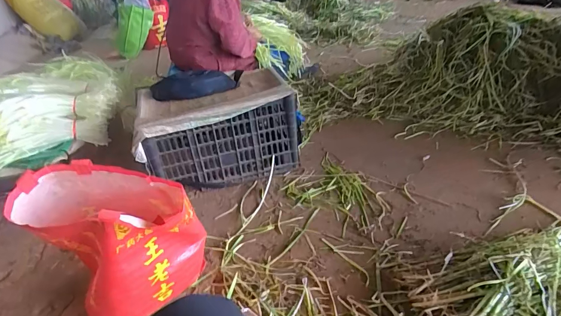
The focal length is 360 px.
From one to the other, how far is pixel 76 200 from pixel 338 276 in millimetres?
636

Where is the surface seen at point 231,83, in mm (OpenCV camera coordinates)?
(-181, -273, 1314)

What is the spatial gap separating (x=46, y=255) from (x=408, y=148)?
1.283 meters

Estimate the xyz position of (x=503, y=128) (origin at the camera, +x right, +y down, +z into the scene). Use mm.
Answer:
(896, -119, 1442)

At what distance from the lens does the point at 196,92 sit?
4.122 feet

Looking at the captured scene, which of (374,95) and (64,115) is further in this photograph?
(374,95)

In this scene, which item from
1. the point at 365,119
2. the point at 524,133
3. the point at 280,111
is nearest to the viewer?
the point at 280,111

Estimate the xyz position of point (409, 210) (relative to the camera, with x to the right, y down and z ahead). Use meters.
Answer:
(0.389, 0.160, 1.082)

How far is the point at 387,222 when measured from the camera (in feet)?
3.414

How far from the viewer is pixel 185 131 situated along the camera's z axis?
1120 millimetres

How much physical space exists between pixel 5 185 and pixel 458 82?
5.712ft

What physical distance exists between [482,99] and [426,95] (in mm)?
238

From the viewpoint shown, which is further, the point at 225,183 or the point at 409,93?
the point at 409,93

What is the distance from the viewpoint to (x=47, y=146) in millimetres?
1199

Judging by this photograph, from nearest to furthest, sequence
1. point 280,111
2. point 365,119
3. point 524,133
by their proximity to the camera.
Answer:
point 280,111
point 524,133
point 365,119

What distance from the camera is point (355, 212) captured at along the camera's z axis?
3.607ft

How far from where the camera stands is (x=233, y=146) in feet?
3.933

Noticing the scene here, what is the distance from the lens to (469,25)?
1.699 meters

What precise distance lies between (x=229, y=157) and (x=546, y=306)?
917 millimetres

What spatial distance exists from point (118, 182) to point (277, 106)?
0.593 metres

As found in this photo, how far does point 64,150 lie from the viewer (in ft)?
3.984

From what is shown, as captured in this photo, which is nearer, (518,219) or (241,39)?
(518,219)

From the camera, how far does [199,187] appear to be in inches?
48.17
